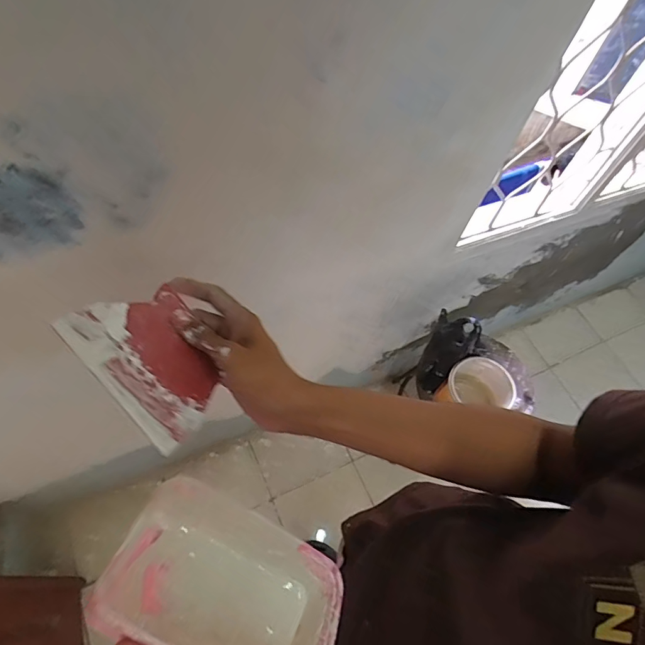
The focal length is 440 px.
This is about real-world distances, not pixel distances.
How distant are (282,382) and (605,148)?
105.3cm

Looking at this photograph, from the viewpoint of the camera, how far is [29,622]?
0.983 meters

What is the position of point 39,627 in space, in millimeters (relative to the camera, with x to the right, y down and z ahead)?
(-647, 697, 1017)

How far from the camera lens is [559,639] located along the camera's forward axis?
9.53 inches

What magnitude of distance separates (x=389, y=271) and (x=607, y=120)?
0.562m

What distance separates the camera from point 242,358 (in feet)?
1.171

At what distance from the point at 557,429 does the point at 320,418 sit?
0.743 feet

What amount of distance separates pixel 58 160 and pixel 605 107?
4.890 feet

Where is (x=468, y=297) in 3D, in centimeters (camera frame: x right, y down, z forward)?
(44.4, -7.5, 135.0)

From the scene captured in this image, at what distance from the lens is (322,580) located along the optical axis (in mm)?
404

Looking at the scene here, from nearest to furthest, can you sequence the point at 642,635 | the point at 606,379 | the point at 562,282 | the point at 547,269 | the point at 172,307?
1. the point at 642,635
2. the point at 172,307
3. the point at 547,269
4. the point at 562,282
5. the point at 606,379

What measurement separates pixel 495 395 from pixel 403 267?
419mm

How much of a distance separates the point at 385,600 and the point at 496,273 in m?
1.080

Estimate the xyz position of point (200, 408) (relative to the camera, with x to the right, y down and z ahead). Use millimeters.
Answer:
(-99, 69, 360)

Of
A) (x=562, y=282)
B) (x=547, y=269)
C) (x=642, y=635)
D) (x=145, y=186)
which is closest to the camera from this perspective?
(x=642, y=635)

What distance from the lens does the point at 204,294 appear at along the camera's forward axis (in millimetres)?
414

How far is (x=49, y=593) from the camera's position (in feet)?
3.514

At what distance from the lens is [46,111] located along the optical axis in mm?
436

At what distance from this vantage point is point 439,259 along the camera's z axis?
3.578 ft

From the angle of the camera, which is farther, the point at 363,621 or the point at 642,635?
the point at 363,621

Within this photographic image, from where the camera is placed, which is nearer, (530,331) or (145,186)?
(145,186)

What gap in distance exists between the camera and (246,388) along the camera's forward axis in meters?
0.354

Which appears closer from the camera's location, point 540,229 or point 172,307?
point 172,307
